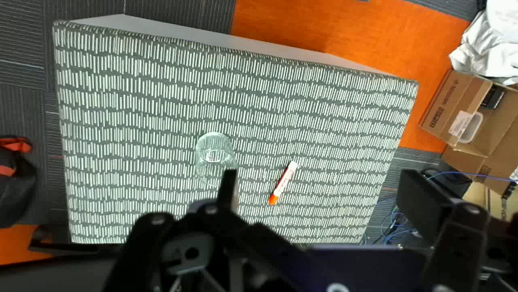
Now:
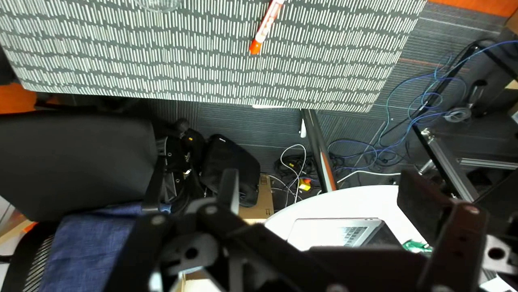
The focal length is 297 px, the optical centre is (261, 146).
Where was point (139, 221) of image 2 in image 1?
on the gripper
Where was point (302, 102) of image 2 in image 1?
[307, 238]
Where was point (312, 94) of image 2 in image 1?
[315, 231]
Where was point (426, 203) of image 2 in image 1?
on the gripper
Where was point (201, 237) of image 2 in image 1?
on the gripper
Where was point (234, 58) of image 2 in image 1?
[256, 207]
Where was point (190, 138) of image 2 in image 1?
hidden
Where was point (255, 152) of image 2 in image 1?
hidden
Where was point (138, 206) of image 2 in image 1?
out of view
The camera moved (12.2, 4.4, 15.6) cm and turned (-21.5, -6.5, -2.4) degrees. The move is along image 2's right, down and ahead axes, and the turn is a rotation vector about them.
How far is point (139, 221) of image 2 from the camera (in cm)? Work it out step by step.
Same point in image 1: it moves with the camera, so can't triangulate
Depth ≈ 10.6 cm
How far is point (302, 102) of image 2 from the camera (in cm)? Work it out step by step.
Same point in image 1: (307, 238)
Lens distortion: small
Corrected for the turn = (307, 238) rotated by (21.5, 6.5, 2.4) degrees = (338, 127)
Parallax in x = 338 − 302 = 36 px
Pixels from centre = 338 − 261 = 77 px
Depth = (focal length × move right − pixels from centre × move ahead) ÷ parallax = (297 × 12.2 − 77 × 15.6) ÷ 36 = (3623.4 − 1201.2) ÷ 36 = 2422.2 ÷ 36 = 67.3 cm
